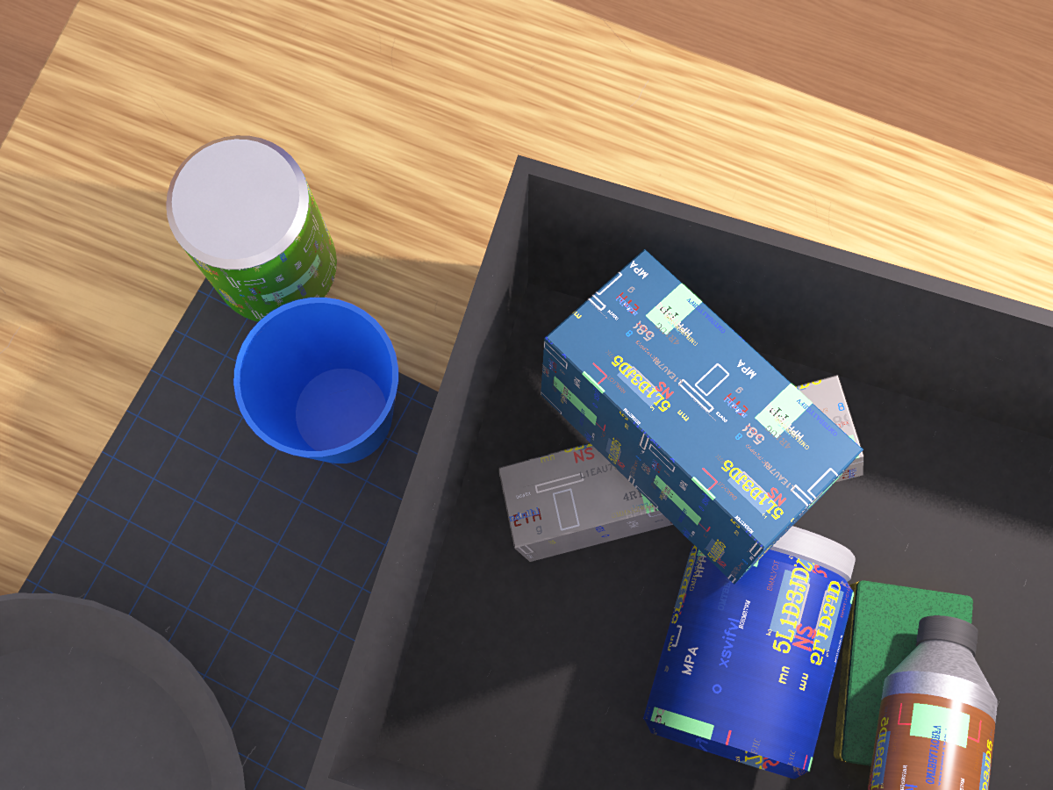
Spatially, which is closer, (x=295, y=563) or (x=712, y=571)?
(x=712, y=571)

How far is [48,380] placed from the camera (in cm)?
74.6

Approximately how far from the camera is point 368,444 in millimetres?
678

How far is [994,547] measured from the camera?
721 millimetres

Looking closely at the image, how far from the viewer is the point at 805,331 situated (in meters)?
0.69

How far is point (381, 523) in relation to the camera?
2.385 feet

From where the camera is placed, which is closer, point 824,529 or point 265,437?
point 265,437

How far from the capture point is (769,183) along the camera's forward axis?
774 mm

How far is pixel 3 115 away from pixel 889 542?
1.27 m

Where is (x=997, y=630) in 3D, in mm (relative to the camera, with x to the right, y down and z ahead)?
(265, 133, 711)

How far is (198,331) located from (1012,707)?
1.683 feet

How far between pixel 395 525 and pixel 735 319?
24.8cm

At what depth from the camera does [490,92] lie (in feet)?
2.58

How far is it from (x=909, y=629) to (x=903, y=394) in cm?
13.9

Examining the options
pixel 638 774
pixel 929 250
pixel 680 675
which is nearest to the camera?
pixel 680 675

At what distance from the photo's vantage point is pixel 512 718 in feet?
2.30

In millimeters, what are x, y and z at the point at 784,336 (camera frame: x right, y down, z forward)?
(144, -33, 706)
